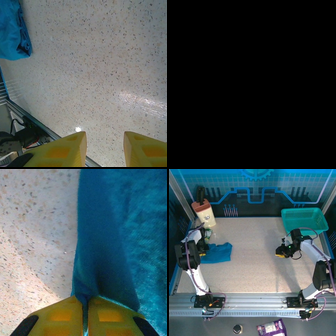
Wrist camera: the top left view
Does the inside-out t-shirt at [8, 32] lie on the left-hand or right-hand side of the gripper? Left
How far up or down in the gripper frame must the TCP shift to be aligned with the inside-out t-shirt at [8, 32], in cm? Roughly is fine. 4 cm up
remaining end effector advance to the inside-out t-shirt at [8, 32], in cm? Roughly is fine. ~29 cm
